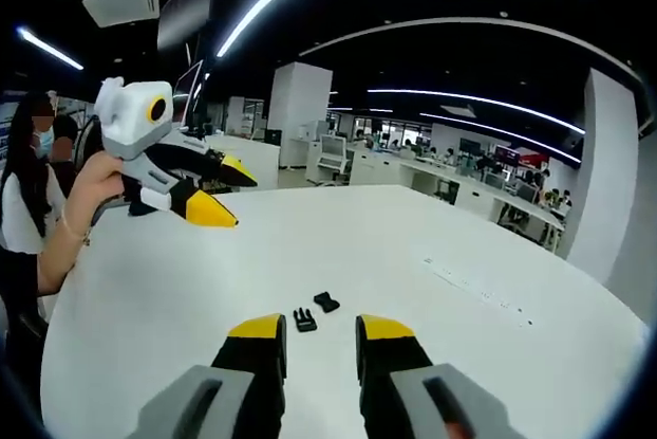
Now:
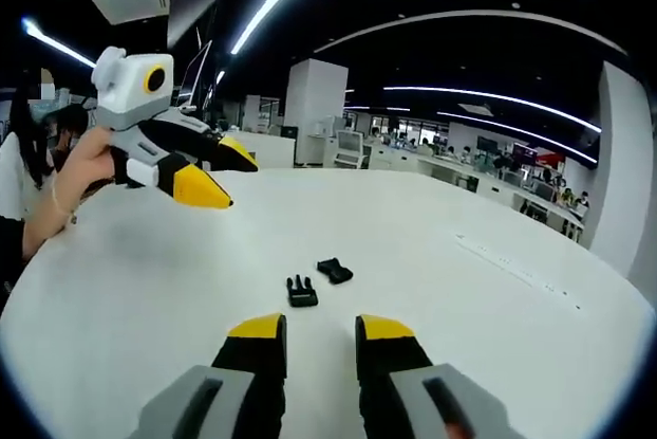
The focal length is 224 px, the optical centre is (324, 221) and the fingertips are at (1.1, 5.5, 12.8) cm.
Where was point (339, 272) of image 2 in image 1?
[330, 303]
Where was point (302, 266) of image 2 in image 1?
[299, 295]
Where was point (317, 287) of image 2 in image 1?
[315, 316]
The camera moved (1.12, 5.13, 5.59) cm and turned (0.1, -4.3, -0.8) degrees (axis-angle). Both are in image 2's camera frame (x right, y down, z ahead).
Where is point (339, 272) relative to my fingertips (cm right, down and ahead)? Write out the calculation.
In image 1: (330, 303)
Lens distortion: too large to triangulate
Depth by eye ≈ 18.5 cm
Right of the camera = (x − centre x) × depth ÷ focal length = (339 − 324) × 18.5 ÷ 224 = 1.2 cm
Down from the camera = (y − centre y) × depth ÷ focal length = (272 − 221) × 18.5 ÷ 224 = 4.2 cm
Offset = (right, down, depth) − fingertips = (1.2, 4.2, 18.5) − (1.1, 5.5, 12.8) = (0.1, -1.3, 5.7) cm
Between the fingers? no
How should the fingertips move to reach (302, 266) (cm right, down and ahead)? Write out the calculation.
In image 1: (299, 295)
Lens distortion: too large to triangulate
Depth by eye ≈ 19.8 cm
Right of the camera = (x − centre x) × depth ÷ focal length = (302 − 324) × 19.8 ÷ 224 = -1.9 cm
Down from the camera = (y − centre y) × depth ÷ focal length = (266 − 221) × 19.8 ÷ 224 = 4.0 cm
Offset = (right, down, depth) − fingertips = (-1.9, 4.0, 19.8) − (1.1, 5.5, 12.8) = (-3.0, -1.5, 7.0) cm
Between the fingers? no
